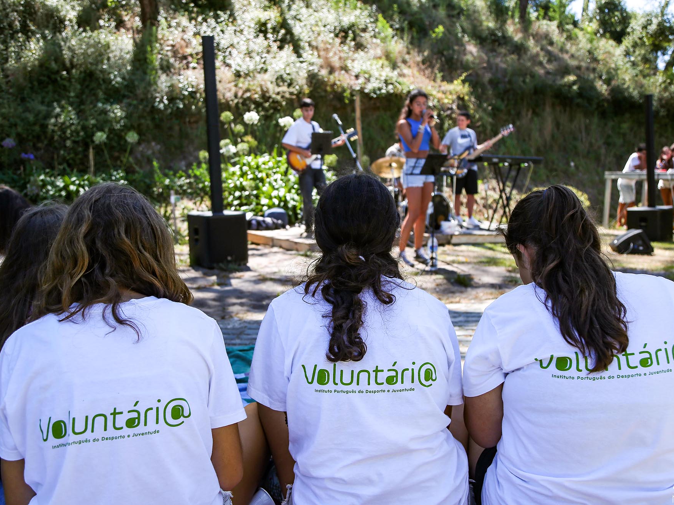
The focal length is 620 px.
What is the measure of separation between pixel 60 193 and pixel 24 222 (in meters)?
8.91

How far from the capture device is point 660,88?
15336mm

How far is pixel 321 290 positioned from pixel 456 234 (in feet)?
23.2

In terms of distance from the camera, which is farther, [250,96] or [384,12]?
[384,12]

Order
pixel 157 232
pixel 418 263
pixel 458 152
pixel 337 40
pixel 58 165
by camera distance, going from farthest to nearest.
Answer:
pixel 337 40, pixel 58 165, pixel 458 152, pixel 418 263, pixel 157 232

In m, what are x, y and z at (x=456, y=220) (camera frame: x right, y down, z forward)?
(1.82, -0.48, 9.52)

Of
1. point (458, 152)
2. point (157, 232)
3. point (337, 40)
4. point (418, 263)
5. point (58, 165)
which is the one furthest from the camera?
point (337, 40)

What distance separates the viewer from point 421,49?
14.9 metres

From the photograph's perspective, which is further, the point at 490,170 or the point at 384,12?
the point at 384,12

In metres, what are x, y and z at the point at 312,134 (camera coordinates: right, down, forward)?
(-0.32, -1.53, 8.06)

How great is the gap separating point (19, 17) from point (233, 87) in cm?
498

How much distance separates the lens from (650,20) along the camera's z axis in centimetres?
1729

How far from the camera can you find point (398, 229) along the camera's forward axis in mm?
1898

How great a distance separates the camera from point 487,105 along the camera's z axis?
568 inches

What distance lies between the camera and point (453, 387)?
67.7 inches

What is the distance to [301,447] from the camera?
168 cm

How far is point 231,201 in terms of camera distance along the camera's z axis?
9797 mm

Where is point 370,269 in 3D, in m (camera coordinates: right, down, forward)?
(0.09, 0.05, 1.68)

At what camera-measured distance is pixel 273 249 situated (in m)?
8.20

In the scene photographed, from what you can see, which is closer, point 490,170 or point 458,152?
point 458,152

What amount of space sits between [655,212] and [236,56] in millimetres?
8636

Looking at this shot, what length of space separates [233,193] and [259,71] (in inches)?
162

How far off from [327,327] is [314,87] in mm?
11652
